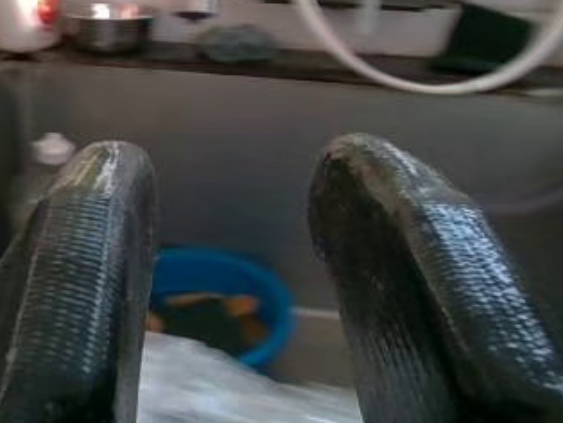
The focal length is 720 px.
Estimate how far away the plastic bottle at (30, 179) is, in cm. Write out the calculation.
Physical size ≈ 7.8 cm
Endpoints: (11, 209), (61, 135)
Size in the image = sqrt((61 - 11)^2 + (209 - 135)^2) = 89 px
Distance from the camera = focal length * physical size / size in the image = 720 * 7.8 / 89 = 63.1 cm
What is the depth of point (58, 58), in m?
0.64
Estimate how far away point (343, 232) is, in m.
0.09
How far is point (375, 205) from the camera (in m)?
0.08
